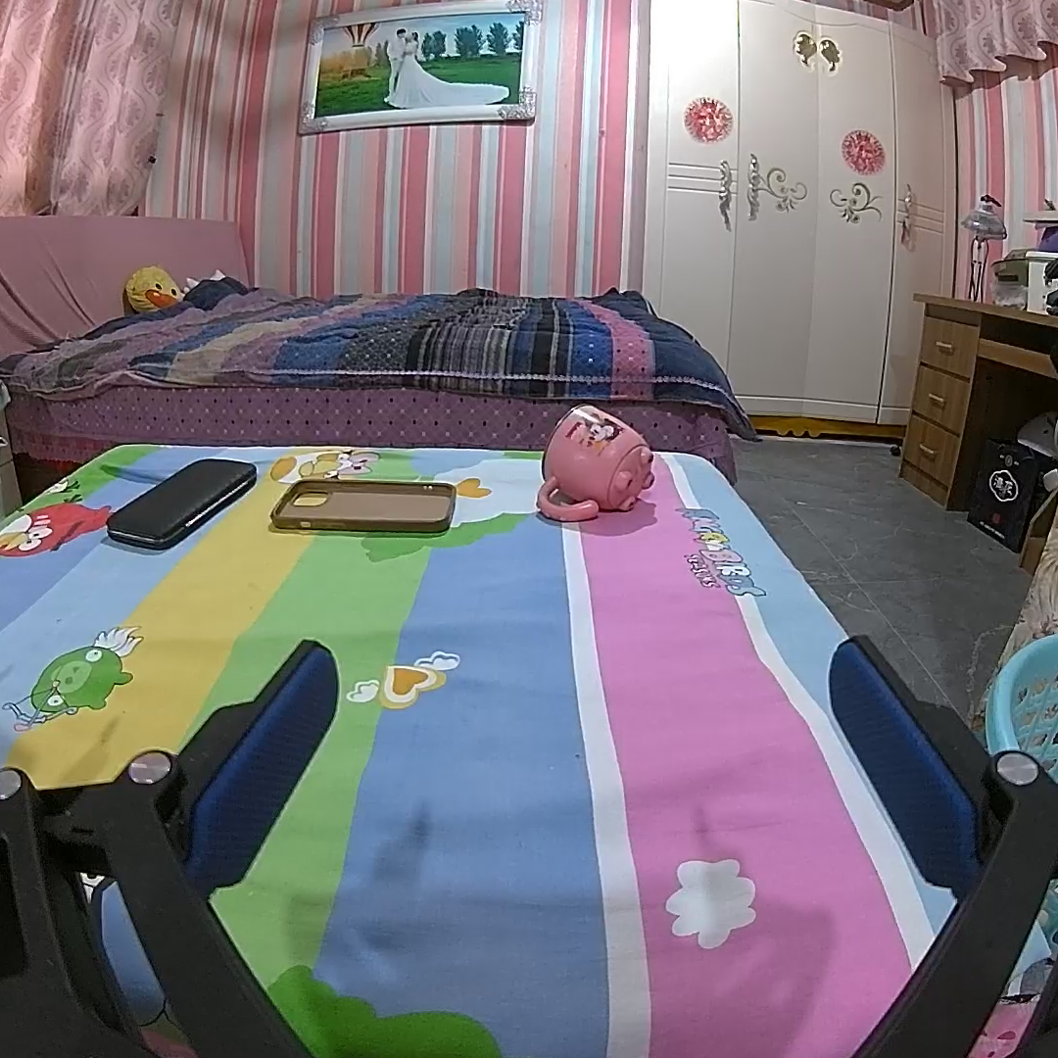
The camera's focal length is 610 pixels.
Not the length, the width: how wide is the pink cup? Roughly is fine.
~0.09 m
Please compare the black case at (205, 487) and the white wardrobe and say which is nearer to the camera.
the black case
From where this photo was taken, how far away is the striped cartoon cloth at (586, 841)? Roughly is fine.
~0.20 m
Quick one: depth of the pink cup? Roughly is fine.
~0.48 m
